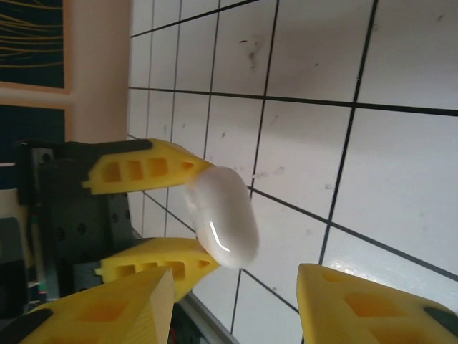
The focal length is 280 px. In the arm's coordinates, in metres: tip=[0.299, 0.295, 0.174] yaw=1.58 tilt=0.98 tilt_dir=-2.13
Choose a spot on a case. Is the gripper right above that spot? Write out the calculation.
Case: pixel (222, 215)
Going straight down, the gripper lands at: (418, 221)
Error right in the image: about -0.033 m
Error up in the image: about 0.016 m
Image right, in the arm's axes = (cos(yaw), sin(yaw)) = (cos(1.58), sin(1.58)) = (-0.009, 1.000)
Image up, in the arm's axes = (-sin(yaw), cos(yaw)) = (-1.000, -0.009)
Move = error right * image right + error up * image up = -0.033 * (-0.009, 1.000) + 0.016 * (-1.000, -0.009) = (-0.016, -0.033) m
New position = tip + move = (0.299, 0.295) + (-0.016, -0.033) = (0.283, 0.262) m
Distance to move = sqrt((-0.016)^2 + (-0.033)^2) = 0.037 m
Lined up (within 0.02 m)? 0.037 >= 0.02, so no
